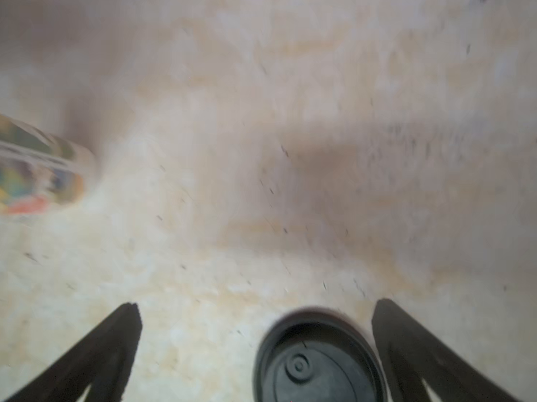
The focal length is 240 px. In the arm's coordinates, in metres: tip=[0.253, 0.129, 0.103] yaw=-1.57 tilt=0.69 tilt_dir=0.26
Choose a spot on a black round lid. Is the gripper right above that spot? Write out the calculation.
Black round lid: pixel (315, 366)
Where the gripper would land: (280, 281)
Gap right in the picture ≈ 0.024 m
Gap up in the picture ≈ -0.048 m
Picture right, in the arm's axes = (cos(yaw), sin(yaw)) = (cos(-1.57), sin(-1.57)) = (0.001, -1.000)
Picture up, in the arm's axes = (-sin(yaw), cos(yaw)) = (1.000, 0.001)
Move = gap right × picture right + gap up × picture up = 0.024 × (0.001, -1.000) + (-0.048) × (1.000, 0.001) = (-0.048, -0.024) m
Goal = tip + move = (0.253, 0.129) + (-0.048, -0.024) = (0.205, 0.105) m
Distance to move = √((-0.048)² + (-0.024)²) = 0.054 m
Lined up (within 0.02 m)? 0.054 ≥ 0.02, so no
